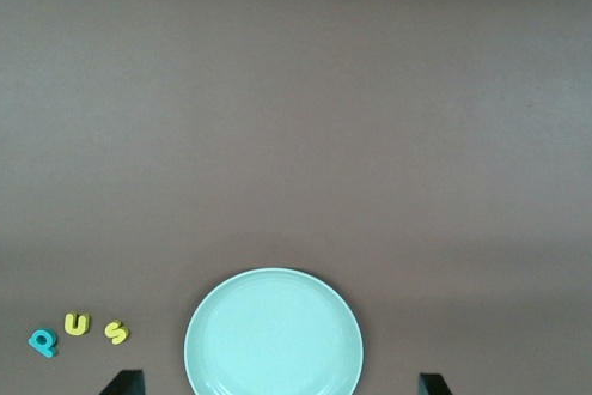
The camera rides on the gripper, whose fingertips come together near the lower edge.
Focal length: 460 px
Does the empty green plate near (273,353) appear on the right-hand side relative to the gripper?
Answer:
no
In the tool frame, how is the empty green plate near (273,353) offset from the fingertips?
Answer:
3.5 centimetres to the left; 14.2 centimetres down; 35.5 centimetres forward
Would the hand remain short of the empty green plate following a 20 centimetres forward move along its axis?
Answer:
yes
